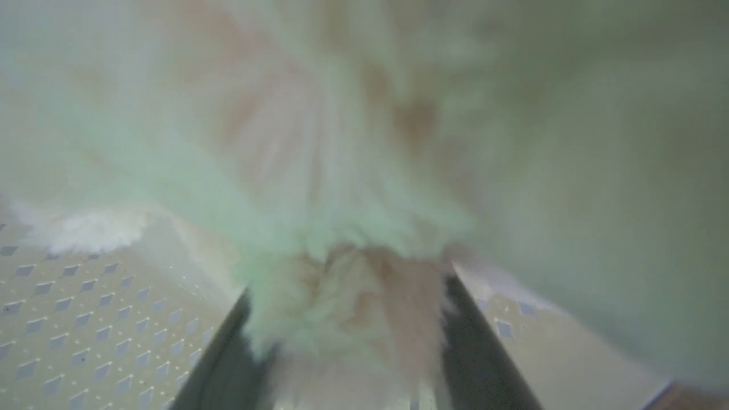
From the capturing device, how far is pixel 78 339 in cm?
13.1

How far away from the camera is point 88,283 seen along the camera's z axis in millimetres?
151

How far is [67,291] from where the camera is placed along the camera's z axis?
0.14m

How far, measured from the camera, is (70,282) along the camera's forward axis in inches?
5.73

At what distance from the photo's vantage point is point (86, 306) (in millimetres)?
143

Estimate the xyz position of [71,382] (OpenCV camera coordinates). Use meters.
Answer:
(-0.132, 0.084, 0.118)

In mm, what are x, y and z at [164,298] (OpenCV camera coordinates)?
(-125, 63, 174)

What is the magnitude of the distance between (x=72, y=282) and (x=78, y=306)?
0.01m

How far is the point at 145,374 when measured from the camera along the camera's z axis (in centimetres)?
14.0

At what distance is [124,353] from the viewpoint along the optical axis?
0.459 ft

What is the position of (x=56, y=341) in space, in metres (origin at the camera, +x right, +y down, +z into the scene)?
(-0.145, 0.068, 0.124)

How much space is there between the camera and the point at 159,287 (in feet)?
0.58

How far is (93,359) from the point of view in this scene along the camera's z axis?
0.13 metres
